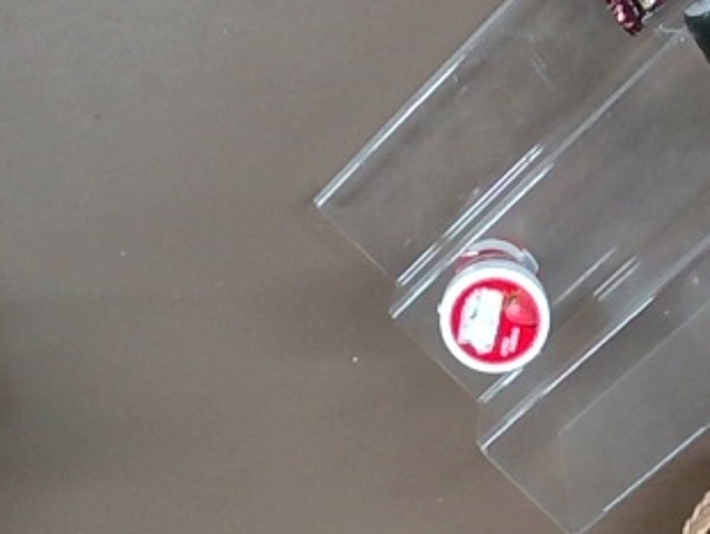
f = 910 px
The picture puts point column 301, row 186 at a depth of 0.604 metres.
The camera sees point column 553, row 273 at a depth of 0.590 metres.
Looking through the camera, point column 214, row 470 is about 0.659 metres away.
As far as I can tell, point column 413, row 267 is 0.600 metres from the camera.
